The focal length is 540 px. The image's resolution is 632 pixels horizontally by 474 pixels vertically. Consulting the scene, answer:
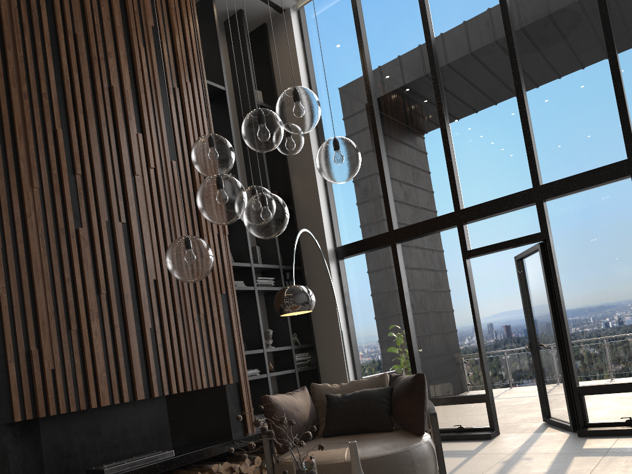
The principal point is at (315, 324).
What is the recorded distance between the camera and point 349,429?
15.7 ft

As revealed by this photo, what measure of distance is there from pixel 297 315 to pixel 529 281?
9.54 ft

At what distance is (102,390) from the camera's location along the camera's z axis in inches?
177

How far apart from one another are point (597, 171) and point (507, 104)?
1242mm

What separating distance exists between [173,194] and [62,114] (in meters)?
1.19

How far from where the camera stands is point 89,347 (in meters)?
4.49

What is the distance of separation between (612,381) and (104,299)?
480 cm

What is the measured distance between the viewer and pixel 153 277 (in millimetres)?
5076

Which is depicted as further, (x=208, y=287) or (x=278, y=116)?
(x=208, y=287)

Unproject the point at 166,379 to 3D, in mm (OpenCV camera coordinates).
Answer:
(-1388, 509, 5009)

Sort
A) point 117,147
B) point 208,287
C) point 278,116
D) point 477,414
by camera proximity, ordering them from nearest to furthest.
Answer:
point 278,116, point 117,147, point 208,287, point 477,414

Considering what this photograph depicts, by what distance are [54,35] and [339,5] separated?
3.79 m

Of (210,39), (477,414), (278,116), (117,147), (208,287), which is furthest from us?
(210,39)

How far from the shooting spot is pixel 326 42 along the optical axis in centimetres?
711

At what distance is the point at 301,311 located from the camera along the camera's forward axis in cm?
402

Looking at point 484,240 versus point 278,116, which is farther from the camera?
point 484,240

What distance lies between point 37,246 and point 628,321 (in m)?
5.28

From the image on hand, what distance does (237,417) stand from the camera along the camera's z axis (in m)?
2.89

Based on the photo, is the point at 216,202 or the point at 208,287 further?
the point at 208,287

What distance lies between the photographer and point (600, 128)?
17.1ft

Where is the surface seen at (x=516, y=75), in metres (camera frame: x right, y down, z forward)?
(2.06, -2.57, 5.56)

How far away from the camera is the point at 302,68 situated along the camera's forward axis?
7.12 m

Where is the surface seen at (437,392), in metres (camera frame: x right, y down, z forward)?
(1.44, 0.80, 6.37)
